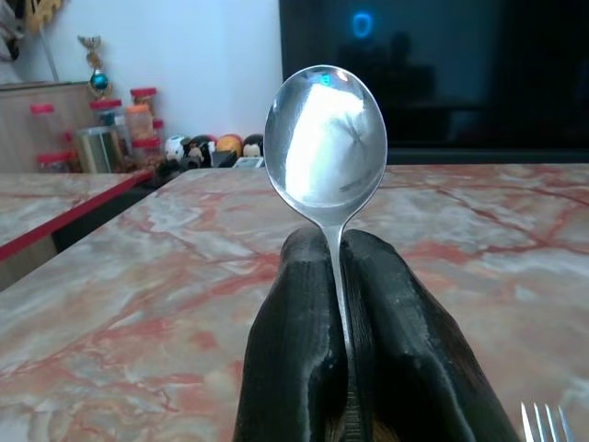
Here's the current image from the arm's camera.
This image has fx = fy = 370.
Query: Find a spoon. Give the pixel, then the depth in centimetres.
Result: [327, 138], 11.8 cm
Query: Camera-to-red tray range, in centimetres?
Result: no red tray in view
Query: Any idea how far the point at [179, 408] is from the point at [39, 340], in centimetres?
Result: roughly 16.0 cm
